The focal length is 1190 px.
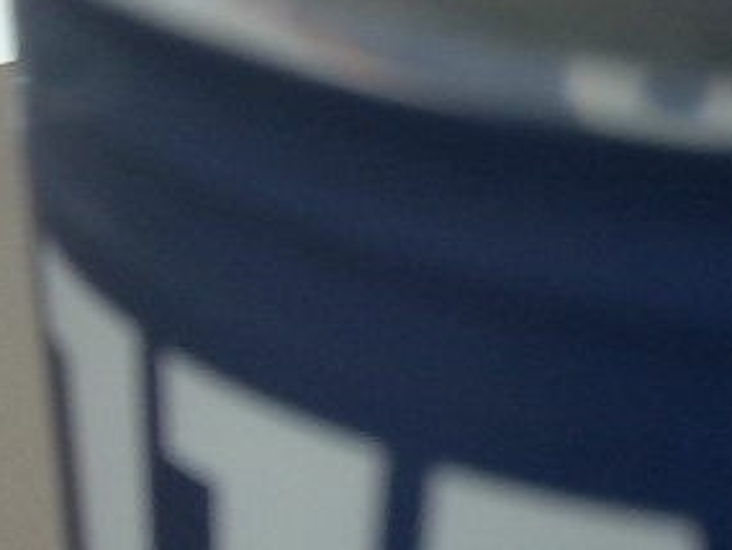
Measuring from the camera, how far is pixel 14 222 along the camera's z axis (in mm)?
468

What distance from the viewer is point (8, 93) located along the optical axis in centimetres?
58.1

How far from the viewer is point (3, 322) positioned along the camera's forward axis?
0.404 meters

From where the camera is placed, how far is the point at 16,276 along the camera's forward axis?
0.431 m

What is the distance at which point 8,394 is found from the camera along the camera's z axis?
1.206ft
